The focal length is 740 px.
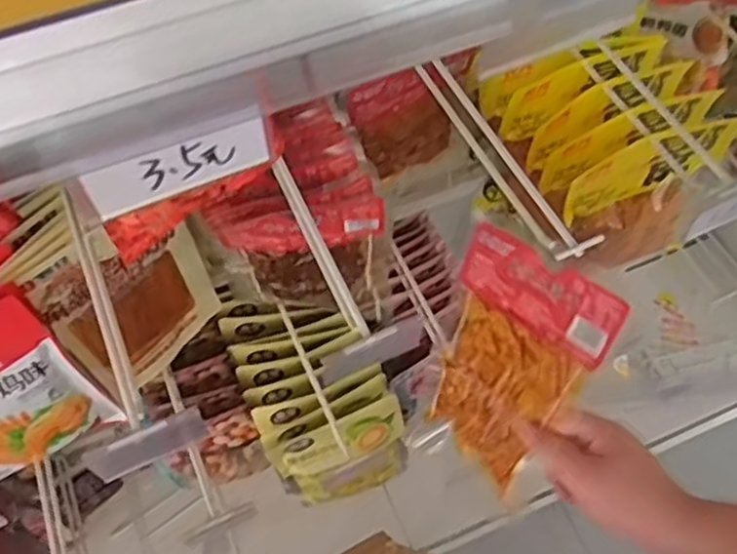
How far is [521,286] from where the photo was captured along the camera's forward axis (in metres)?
0.619

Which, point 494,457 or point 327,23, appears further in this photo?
point 494,457

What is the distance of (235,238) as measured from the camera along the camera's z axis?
2.236 ft

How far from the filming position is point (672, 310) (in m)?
1.726

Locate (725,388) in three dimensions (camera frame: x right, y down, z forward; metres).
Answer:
(0.770, 0.241, 1.593)

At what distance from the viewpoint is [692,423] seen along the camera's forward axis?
1.599 metres

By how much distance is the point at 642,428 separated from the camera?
1.606 m

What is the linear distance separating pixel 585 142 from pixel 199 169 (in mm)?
484

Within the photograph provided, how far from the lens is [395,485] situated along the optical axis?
4.793 ft

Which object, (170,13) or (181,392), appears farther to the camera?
(181,392)

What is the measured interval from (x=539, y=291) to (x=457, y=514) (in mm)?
973

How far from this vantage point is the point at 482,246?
0.641 m

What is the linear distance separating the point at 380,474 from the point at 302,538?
469 millimetres

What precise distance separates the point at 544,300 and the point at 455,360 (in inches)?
4.25

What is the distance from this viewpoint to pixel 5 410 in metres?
0.683

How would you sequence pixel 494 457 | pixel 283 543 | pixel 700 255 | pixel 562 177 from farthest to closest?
pixel 700 255, pixel 283 543, pixel 562 177, pixel 494 457

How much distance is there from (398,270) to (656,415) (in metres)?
0.921

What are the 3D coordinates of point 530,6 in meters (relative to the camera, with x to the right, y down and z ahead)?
(0.061, -0.101, 0.277)

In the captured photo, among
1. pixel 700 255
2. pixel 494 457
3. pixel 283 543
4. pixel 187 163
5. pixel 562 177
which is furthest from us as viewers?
pixel 700 255

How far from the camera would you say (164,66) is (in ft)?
0.884

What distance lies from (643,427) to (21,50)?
1582 mm

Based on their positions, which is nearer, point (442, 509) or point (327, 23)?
point (327, 23)

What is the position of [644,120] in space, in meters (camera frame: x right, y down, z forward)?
(0.261, -0.148, 0.698)
